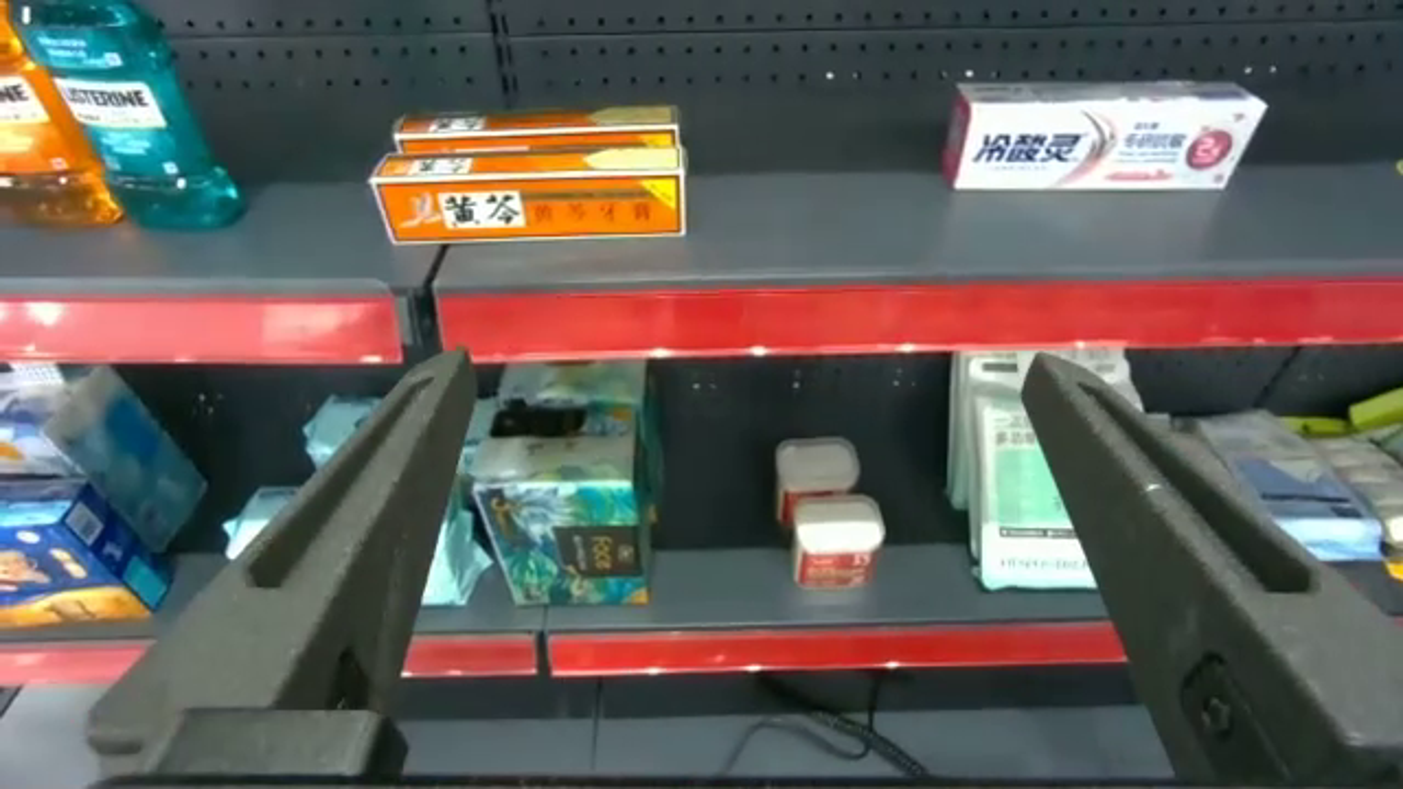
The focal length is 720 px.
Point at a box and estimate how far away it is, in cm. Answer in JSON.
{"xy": [1044, 134], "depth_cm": 46.5}
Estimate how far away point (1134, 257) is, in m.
0.41
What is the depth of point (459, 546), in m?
0.69
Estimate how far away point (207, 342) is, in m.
0.44
